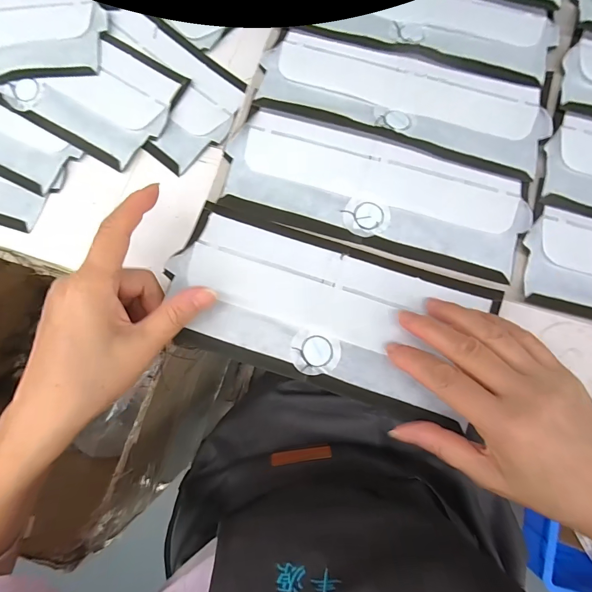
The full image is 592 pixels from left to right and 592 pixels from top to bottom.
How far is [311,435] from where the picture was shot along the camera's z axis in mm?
424

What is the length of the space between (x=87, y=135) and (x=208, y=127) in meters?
0.104

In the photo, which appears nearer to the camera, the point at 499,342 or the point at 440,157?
the point at 499,342

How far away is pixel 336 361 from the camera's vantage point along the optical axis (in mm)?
253

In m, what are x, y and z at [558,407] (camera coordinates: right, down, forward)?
(0.146, 0.062, 0.194)

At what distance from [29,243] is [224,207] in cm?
17.6

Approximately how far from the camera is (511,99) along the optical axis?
29.9cm

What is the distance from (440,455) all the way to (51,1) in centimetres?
50.4

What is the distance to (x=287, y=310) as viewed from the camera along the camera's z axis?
259 mm

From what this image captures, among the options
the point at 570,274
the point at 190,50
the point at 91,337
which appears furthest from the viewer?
the point at 190,50

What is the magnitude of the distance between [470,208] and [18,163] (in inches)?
15.11

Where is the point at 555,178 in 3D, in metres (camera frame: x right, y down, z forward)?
(0.206, -0.093, 0.278)

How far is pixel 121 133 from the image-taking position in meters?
0.310

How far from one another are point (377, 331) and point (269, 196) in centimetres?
13.3

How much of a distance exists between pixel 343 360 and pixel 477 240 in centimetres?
14.0

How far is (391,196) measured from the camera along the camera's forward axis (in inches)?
10.96

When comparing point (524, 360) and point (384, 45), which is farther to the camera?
point (384, 45)

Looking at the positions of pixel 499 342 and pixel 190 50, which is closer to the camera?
pixel 499 342

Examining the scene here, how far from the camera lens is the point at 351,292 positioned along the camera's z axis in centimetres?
26.4

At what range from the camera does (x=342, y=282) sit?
265mm

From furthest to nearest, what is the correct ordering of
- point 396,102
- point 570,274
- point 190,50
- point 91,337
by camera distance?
1. point 190,50
2. point 396,102
3. point 570,274
4. point 91,337

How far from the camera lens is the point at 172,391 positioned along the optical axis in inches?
14.62

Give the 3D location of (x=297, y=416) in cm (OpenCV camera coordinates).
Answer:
(0.2, 14.9, 43.2)
